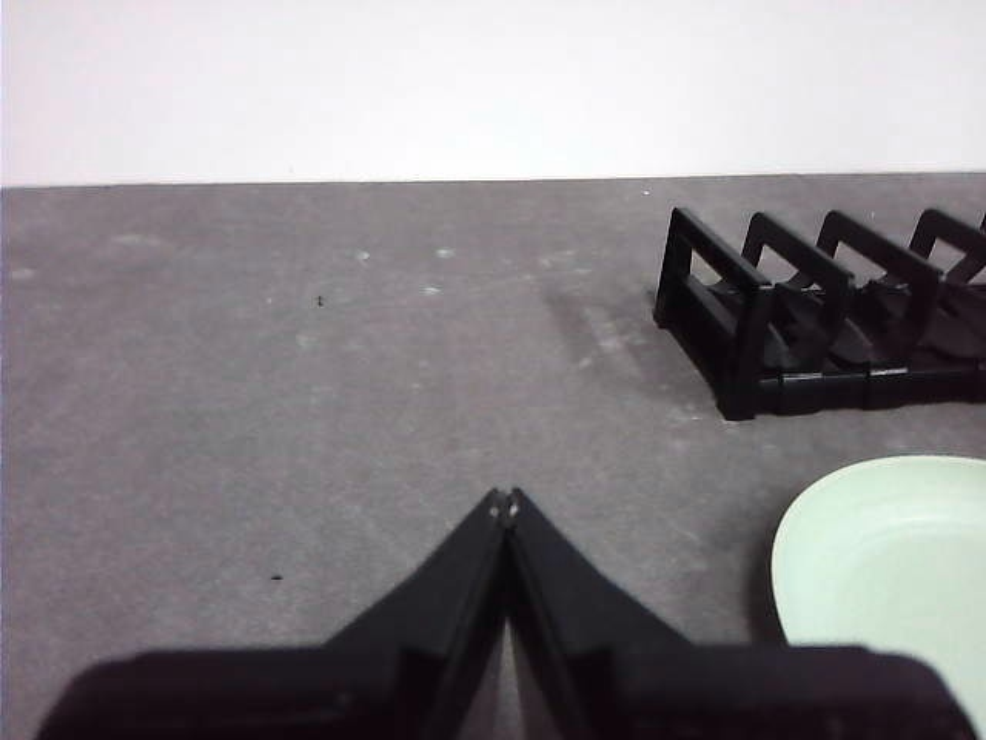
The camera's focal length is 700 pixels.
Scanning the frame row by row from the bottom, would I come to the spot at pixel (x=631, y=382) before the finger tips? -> No.
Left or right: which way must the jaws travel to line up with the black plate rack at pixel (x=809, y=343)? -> I'm going with right.
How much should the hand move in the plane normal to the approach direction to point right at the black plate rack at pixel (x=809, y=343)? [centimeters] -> To center the black plate rack at pixel (x=809, y=343) on the tool axis, the gripper moves 16.5 centimeters to the right and 4.7 centimeters down.
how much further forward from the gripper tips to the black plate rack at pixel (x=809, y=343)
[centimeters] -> 24.6 centimeters or so.
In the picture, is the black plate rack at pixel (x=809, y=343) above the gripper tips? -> Yes.
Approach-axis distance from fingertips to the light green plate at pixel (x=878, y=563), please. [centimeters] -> Around 12.7 centimeters to go.
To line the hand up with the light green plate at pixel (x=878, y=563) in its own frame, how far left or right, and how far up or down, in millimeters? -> Go 153 millimeters to the right and 103 millimeters down.
